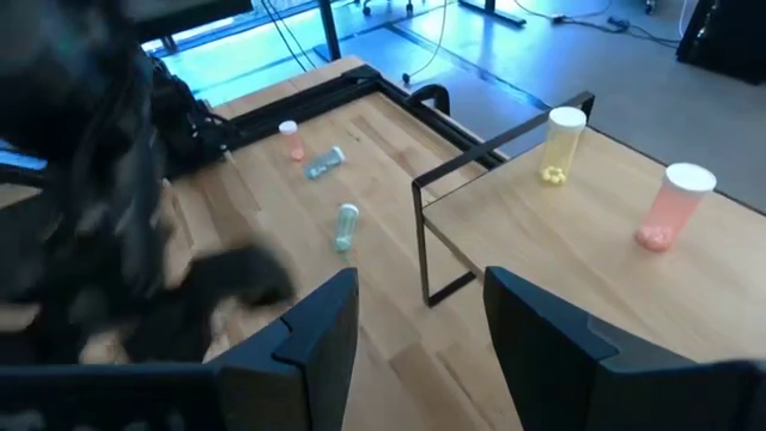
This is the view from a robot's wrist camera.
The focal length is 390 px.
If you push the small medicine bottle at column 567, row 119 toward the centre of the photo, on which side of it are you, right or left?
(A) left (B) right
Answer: B
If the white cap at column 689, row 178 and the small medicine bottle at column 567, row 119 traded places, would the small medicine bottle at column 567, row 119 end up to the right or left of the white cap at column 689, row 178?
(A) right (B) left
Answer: A
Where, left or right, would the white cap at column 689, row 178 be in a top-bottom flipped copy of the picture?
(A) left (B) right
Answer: B
